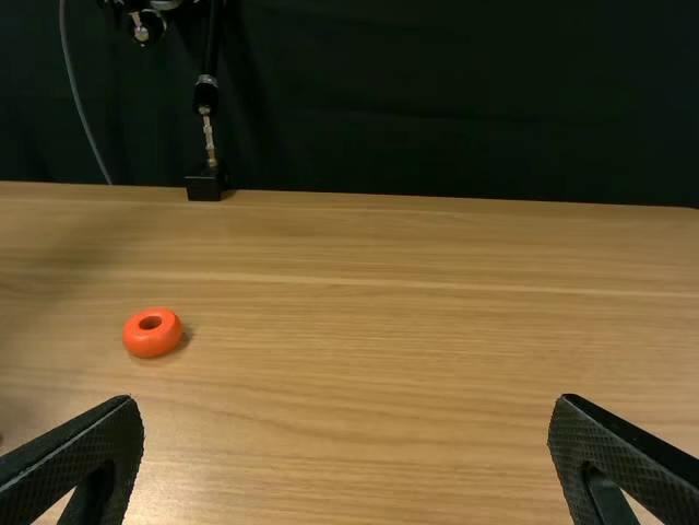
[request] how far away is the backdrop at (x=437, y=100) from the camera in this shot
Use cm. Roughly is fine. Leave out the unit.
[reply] 64
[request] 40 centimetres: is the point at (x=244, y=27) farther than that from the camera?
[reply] Yes
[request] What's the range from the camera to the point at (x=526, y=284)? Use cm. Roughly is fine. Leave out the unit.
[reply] 42
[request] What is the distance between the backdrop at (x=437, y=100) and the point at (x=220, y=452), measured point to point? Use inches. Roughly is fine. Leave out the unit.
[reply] 22
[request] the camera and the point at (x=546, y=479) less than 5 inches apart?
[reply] No
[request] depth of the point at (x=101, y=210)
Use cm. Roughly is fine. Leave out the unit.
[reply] 55
